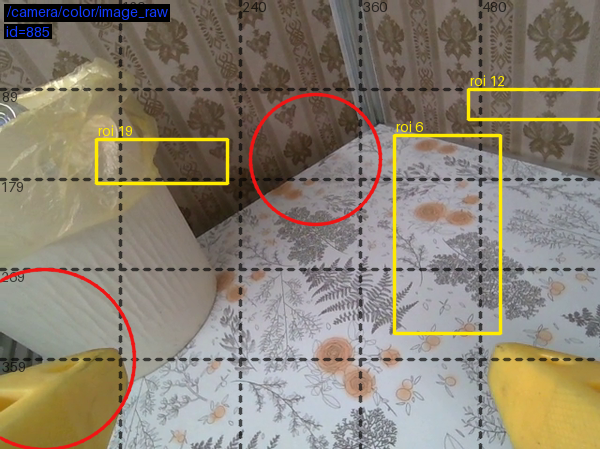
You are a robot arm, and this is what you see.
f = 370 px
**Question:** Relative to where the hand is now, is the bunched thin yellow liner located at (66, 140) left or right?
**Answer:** To reach the bunched thin yellow liner located at (66, 140), the hand has to go left.

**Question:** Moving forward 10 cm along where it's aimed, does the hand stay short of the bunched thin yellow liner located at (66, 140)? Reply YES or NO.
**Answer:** YES

